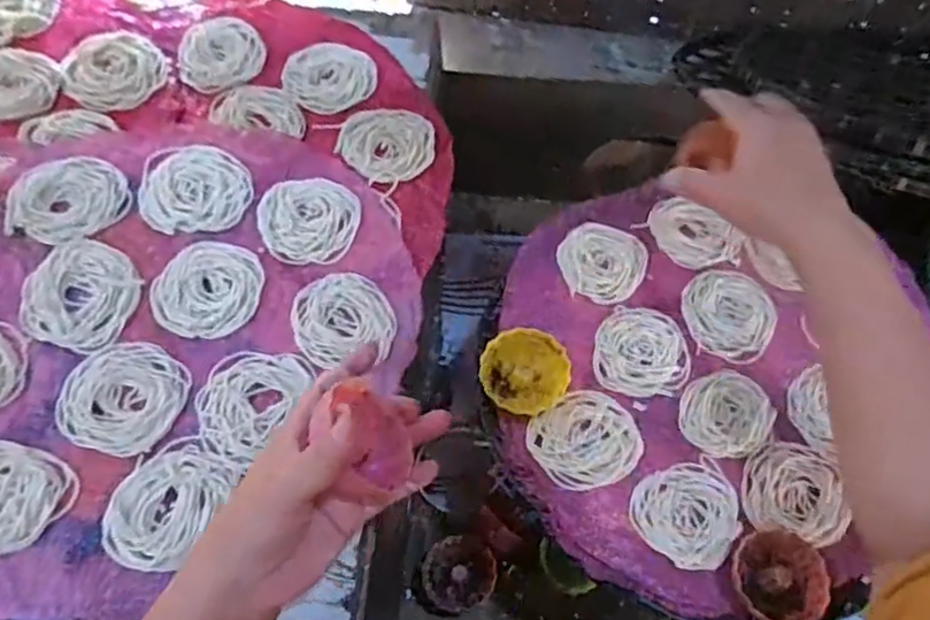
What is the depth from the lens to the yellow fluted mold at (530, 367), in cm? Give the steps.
Edges: (478, 373), (571, 373)
True size across the view ≈ 6.6 cm
Size in pixels = 571 − 478 = 93 px
Focal length ≈ 680 px
Distance = focal length × true size / size in pixels = 680 × 6.6 / 93 = 48.3 cm
